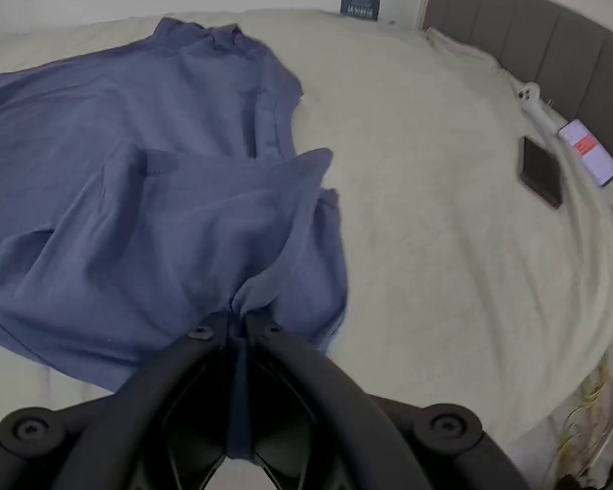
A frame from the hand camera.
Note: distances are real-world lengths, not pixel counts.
The estimated distance from the spot at (140, 33) to the spot at (157, 196) is 55.5 centimeters.
From the lens, the spot at (415, 265) is about 19.1 centimeters away.
The spot at (70, 352) lies at a distance from the spot at (287, 439) of about 12.2 centimeters.
Seen from the camera, the spot at (287, 439) lies at a depth of 7.5 centimeters.
Comparing the spot at (157, 196) with the spot at (340, 159), the nearer to the camera is the spot at (157, 196).
Between the spot at (140, 33) and the spot at (103, 350), the nearer to the camera turns out to be the spot at (103, 350).
From the lens, the spot at (70, 352) is about 11.0 centimeters away.
